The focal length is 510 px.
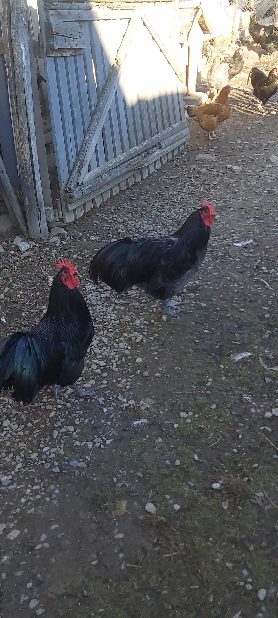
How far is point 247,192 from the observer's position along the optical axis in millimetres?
8241

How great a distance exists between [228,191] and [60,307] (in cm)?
511

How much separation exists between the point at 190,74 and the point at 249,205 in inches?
226

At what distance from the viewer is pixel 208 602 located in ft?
9.66

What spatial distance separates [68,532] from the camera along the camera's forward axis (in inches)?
131

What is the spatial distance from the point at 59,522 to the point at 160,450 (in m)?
0.92

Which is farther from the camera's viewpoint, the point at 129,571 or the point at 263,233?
the point at 263,233

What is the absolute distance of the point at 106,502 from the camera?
11.6 ft

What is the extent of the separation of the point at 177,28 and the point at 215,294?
5.99 metres

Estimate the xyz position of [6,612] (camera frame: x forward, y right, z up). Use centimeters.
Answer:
(293, -75, -171)

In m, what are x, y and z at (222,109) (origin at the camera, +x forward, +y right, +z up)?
(9.98, 1.66, 3.93)

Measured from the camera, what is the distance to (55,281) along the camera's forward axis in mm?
4028

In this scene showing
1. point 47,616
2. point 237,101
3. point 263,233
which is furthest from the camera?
point 237,101

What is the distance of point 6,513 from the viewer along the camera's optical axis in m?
3.49

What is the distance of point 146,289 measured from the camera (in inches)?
209

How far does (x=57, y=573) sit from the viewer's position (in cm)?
311

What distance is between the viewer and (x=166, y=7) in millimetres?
8605

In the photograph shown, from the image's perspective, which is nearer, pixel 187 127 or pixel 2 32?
pixel 2 32

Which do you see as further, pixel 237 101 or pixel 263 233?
pixel 237 101

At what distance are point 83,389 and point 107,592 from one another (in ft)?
5.84

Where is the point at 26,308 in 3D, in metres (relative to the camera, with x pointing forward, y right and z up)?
(5.52, -1.21, 0.01)

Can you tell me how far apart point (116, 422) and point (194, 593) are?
1.48m

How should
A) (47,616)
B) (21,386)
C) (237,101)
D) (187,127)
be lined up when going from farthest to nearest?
(237,101) → (187,127) → (21,386) → (47,616)
